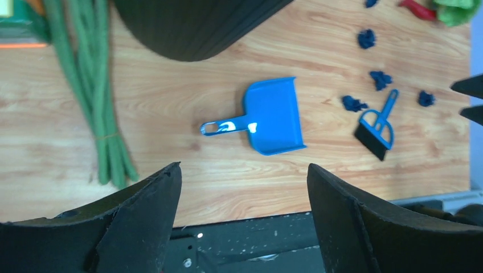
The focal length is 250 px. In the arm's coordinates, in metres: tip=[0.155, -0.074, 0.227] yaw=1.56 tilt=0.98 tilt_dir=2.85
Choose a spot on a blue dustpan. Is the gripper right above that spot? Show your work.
Blue dustpan: pixel (270, 121)
Going straight down, the gripper lands at: (183, 154)
Offset right in the picture ≈ 0.141 m
Offset up in the picture ≈ 0.054 m
Picture right, in the arm's axes = (cos(yaw), sin(yaw)) = (cos(1.56), sin(1.56)) = (0.011, 1.000)
Picture up, in the arm's axes = (-sin(yaw), cos(yaw)) = (-1.000, 0.011)
Move = offset right × picture right + offset up × picture up = 0.141 × (0.011, 1.000) + 0.054 × (-1.000, 0.011) = (-0.052, 0.142) m
New position = tip + move = (0.155, -0.074) + (-0.052, 0.142) = (0.103, 0.068) m
Length of the move = √((-0.052)² + 0.142²) = 0.151 m
Lined up (within 0.02 m)? 0.151 ≥ 0.02, so no
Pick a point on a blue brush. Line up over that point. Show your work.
Blue brush: pixel (368, 133)
Going straight down, the gripper lands at: (183, 154)
Offset right in the picture ≈ 0.372 m
Offset up in the picture ≈ 0.042 m
Picture right, in the arm's axes = (cos(yaw), sin(yaw)) = (cos(1.56), sin(1.56)) = (0.011, 1.000)
Picture up, in the arm's axes = (-sin(yaw), cos(yaw)) = (-1.000, 0.011)
Move = offset right × picture right + offset up × picture up = 0.372 × (0.011, 1.000) + 0.042 × (-1.000, 0.011) = (-0.038, 0.372) m
New position = tip + move = (0.155, -0.074) + (-0.038, 0.372) = (0.117, 0.298) m
Length of the move = √((-0.038)² + 0.372²) = 0.374 m
Lined up already (within 0.02 m)? 0.374 ≥ 0.02, so no
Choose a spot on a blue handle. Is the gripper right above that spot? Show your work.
Blue handle: pixel (235, 124)
Going straight down, the gripper lands at: (183, 154)
Offset right in the picture ≈ 0.072 m
Offset up in the picture ≈ 0.045 m
Picture right, in the arm's axes = (cos(yaw), sin(yaw)) = (cos(1.56), sin(1.56)) = (0.011, 1.000)
Picture up, in the arm's axes = (-sin(yaw), cos(yaw)) = (-1.000, 0.011)
Move = offset right × picture right + offset up × picture up = 0.072 × (0.011, 1.000) + 0.045 × (-1.000, 0.011) = (-0.044, 0.072) m
New position = tip + move = (0.155, -0.074) + (-0.044, 0.072) = (0.111, -0.002) m
Length of the move = √((-0.044)² + 0.072²) = 0.084 m
Lined up (within 0.02 m)? 0.084 ≥ 0.02, so no
